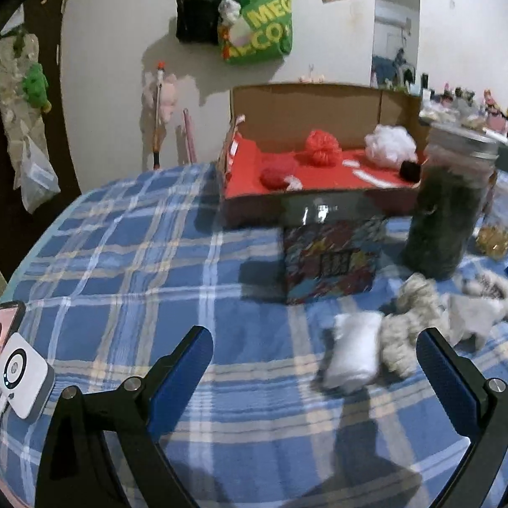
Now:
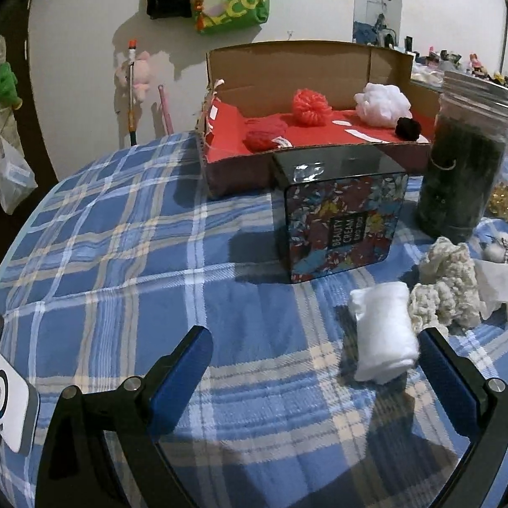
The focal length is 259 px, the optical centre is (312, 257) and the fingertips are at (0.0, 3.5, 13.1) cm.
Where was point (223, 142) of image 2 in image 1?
[240, 179]
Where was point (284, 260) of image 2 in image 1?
[284, 285]
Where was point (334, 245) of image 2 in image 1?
[323, 276]
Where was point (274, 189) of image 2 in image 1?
[279, 225]
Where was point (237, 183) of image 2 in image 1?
[250, 217]
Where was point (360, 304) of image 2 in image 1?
[340, 327]
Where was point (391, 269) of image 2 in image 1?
[375, 299]
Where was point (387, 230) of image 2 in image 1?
[370, 266]
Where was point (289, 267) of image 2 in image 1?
[286, 291]
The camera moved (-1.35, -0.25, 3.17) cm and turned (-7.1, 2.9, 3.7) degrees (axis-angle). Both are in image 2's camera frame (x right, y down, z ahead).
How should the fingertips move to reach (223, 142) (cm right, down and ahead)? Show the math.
Match in image 1: (240, 179)
Lens distortion: too large to triangulate
Depth ≈ 25.0 cm
Right of the camera ≈ -9.7 cm
Down from the camera ≈ -12.5 cm
Offset = (right, down, depth) − fingertips = (-9.7, -12.5, 25.0) − (0.0, 3.5, 13.1) = (-9.7, -16.0, 11.9) cm
Between the fingers? no
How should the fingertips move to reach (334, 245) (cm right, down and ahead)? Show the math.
Match in image 1: (323, 276)
Lens distortion: small
Without the rotation = (323, 276) rotated by (7.1, -2.9, -3.7) degrees = (310, 244)
Disparity in x = 310 − 334 = -24 px
Pixels from centre = 310 − 312 = -2 px
Depth = (focal length × move right − pixels from centre × move ahead) / disparity = (259 × (-1.35) − (-2) × 3.17) / (-24) = (-349.65 − (-6.34)) / (-24) = -343.31 / (-24) = 14.3 cm
Right of the camera = (x − centre x) × depth / focal length = (334 − 312) × 14.3 / 259 = 1.2 cm
Down from the camera = (y − centre y) × depth / focal length = (245 − 257) × 14.3 / 259 = -0.7 cm
Offset = (right, down, depth) − fingertips = (1.2, -0.7, 14.3) − (0.0, 3.5, 13.1) = (1.2, -4.2, 1.2) cm
Between the fingers? no
